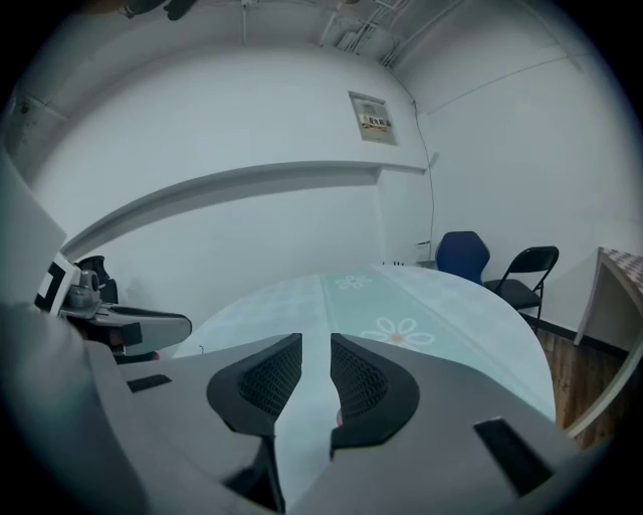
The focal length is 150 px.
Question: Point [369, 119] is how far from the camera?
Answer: 1033 millimeters

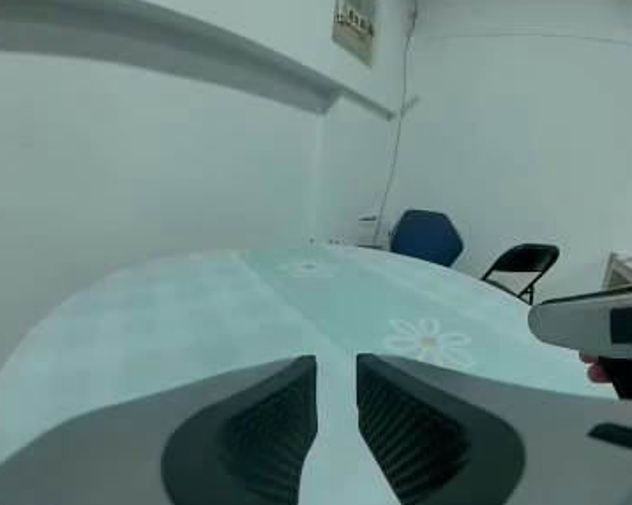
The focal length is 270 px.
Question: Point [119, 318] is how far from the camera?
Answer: 387 millimeters

